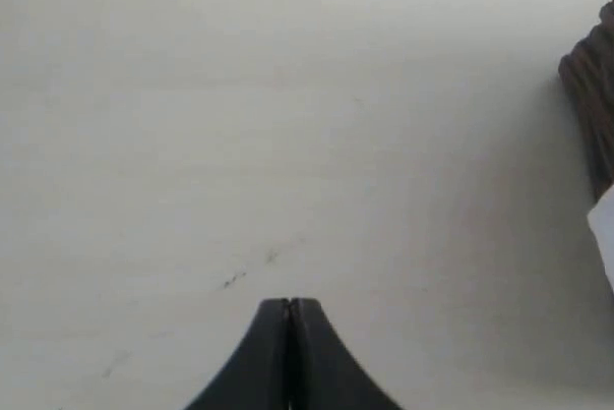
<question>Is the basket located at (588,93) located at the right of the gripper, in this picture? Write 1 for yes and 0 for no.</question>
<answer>1</answer>
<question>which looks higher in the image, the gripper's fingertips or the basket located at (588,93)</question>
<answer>the basket located at (588,93)</answer>
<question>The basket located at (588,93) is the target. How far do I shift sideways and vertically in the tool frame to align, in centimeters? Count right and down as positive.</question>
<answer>(17.7, -2.7)</answer>
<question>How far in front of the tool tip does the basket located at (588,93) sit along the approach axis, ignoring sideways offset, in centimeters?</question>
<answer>20.2</answer>
